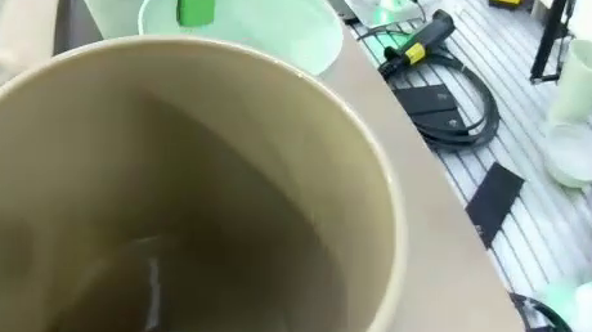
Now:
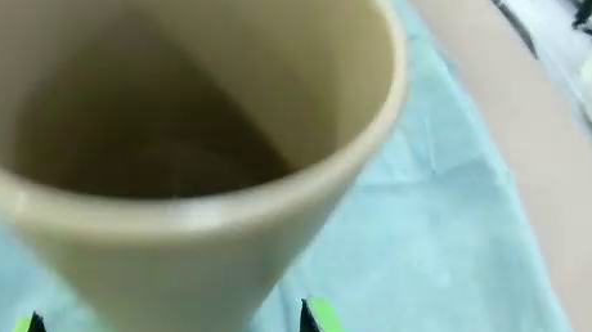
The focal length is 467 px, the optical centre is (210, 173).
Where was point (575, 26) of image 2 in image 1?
[533, 80]
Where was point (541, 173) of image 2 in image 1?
[431, 309]
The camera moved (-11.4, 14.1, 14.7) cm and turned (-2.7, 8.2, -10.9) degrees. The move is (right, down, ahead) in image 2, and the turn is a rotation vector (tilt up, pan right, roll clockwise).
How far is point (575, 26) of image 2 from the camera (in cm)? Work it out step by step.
Same point in image 1: (533, 80)
Lens distortion: too large to triangulate
Depth by eye ≈ 54.4 cm
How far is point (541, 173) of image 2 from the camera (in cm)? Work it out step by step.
Same point in image 1: (431, 309)
Lens distortion: too large to triangulate
Depth by eye ≈ 27.9 cm
